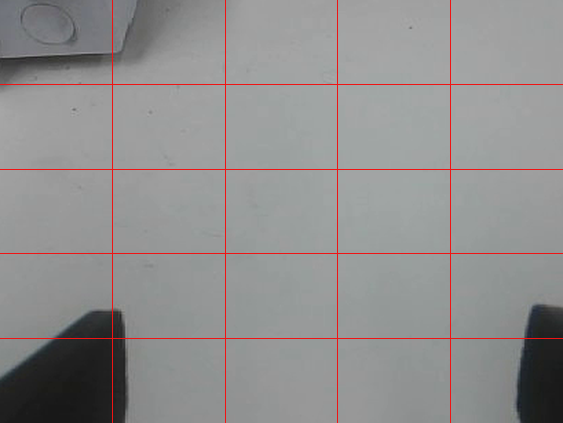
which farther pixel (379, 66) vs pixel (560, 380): Pixel (379, 66).
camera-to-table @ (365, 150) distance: 46.5 cm.
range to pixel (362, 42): 53.4 cm.
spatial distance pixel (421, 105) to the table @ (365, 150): 6.1 cm.
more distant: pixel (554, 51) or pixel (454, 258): Pixel (554, 51).
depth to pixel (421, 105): 48.9 cm.
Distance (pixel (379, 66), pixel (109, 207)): 22.3 cm.
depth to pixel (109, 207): 45.1 cm.
